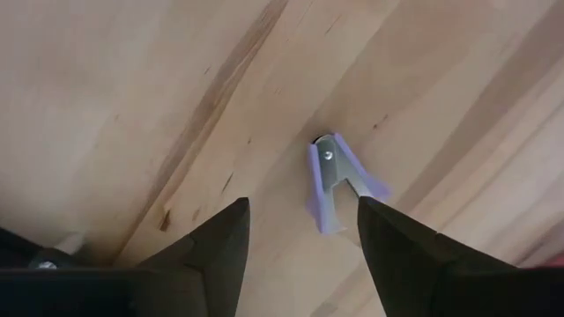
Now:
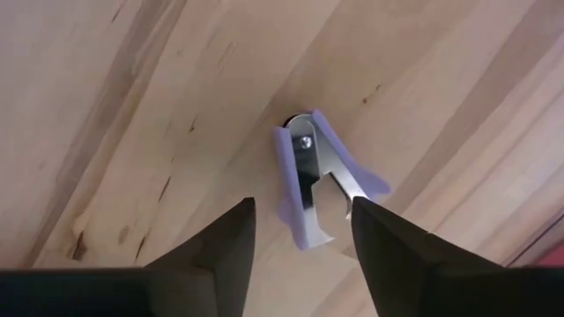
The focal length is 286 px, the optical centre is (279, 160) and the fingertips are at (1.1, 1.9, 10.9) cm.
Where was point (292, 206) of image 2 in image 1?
[316, 201]
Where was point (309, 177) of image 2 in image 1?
[330, 181]
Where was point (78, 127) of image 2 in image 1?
[176, 138]
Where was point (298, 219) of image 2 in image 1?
[320, 211]
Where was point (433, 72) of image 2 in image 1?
[428, 107]
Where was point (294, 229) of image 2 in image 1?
[317, 218]
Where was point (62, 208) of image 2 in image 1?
[158, 193]
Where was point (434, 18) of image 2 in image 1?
[428, 69]
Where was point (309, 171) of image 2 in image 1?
[330, 176]
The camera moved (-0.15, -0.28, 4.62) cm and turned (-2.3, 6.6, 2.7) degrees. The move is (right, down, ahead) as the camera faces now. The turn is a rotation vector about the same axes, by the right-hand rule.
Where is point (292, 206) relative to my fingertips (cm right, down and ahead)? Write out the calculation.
In image 1: (316, 201)
Lens distortion: small
Without the rotation = (316, 201) rotated by (2.3, -6.6, -2.7) degrees = (284, 188)
Parallax in y = 188 - 206 = -18 px
Pixels from centre = 188 - 160 = 28 px
Depth = (focal length * move down - pixels from centre * move ahead) / parallax = (286 * (-0.28) - 28 * 4.62) / (-18) = (-80.08 - 129.36) / (-18) = -209.44 / (-18) = 11.6 cm
Right of the camera = (x - centre x) * depth / focal length = (292 - 279) * 11.6 / 286 = 0.5 cm
Down from the camera = (y - centre y) * depth / focal length = (206 - 160) * 11.6 / 286 = 1.9 cm
From the fingertips = (right, down, depth) - fingertips = (0.5, 1.9, 11.6) - (1.1, 1.9, 10.9) = (-0.6, 0.0, 0.7) cm
If I closed now, would that point be between the fingertips? maybe
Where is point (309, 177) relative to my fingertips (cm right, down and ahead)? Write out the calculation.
In image 1: (330, 181)
Lens distortion: small
Without the rotation = (330, 181) rotated by (2.3, -6.6, -2.7) degrees = (297, 168)
Parallax in x = 297 - 309 = -12 px
Pixels from centre = 297 - 279 = 18 px
Depth = (focal length * move right - pixels from centre * move ahead) / parallax = (286 * (-0.15) - 18 * 4.62) / (-12) = (-42.9 - 83.16) / (-12) = -126.06 / (-12) = 10.5 cm
Right of the camera = (x - centre x) * depth / focal length = (309 - 279) * 10.5 / 286 = 1.1 cm
Down from the camera = (y - centre y) * depth / focal length = (177 - 160) * 10.5 / 286 = 0.6 cm
From the fingertips = (right, down, depth) - fingertips = (1.1, 0.6, 10.5) - (1.1, 1.9, 10.9) = (0.0, -1.3, -0.4) cm
If I closed now, would that point be between the fingertips? maybe
